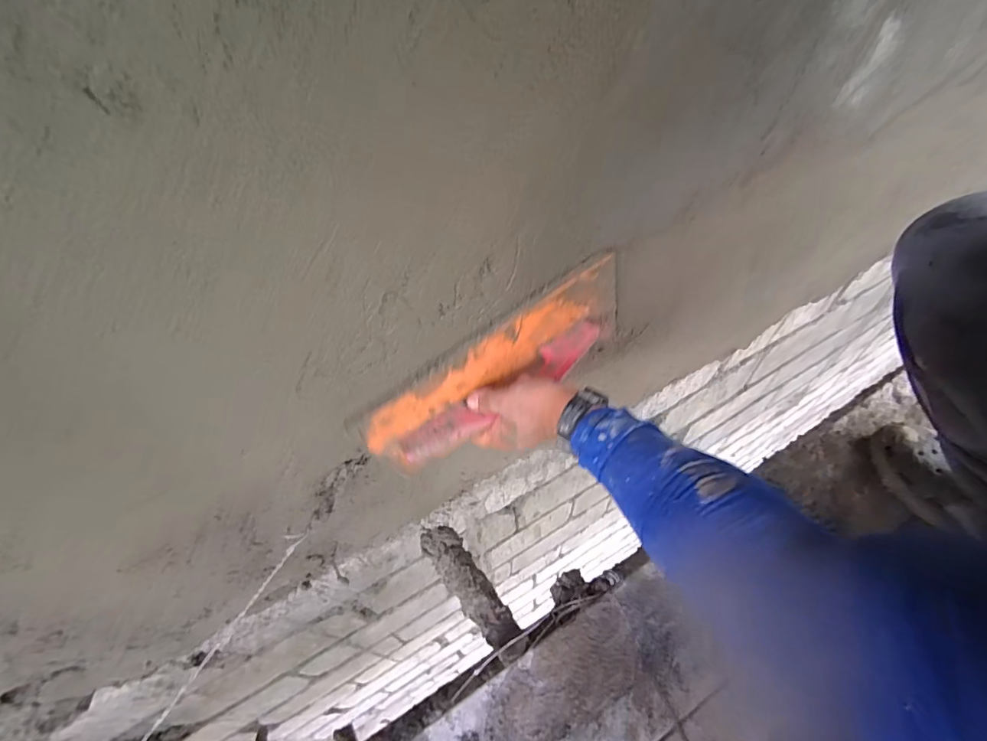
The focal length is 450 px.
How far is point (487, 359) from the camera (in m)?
0.49
